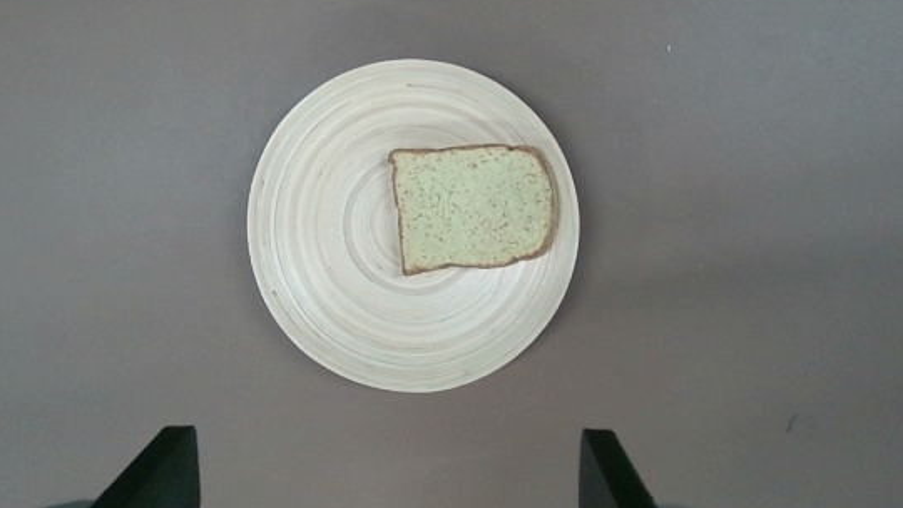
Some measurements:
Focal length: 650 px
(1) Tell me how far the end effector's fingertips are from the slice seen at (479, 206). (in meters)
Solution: 0.423 meters
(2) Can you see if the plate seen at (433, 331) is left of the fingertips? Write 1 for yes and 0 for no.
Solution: 0
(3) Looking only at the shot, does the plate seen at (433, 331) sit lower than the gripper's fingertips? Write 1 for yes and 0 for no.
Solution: 0
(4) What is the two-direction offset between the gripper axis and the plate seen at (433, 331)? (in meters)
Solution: right 0.013 meters / down 0.079 meters
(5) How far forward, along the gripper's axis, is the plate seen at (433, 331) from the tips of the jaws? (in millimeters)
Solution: 440 millimeters
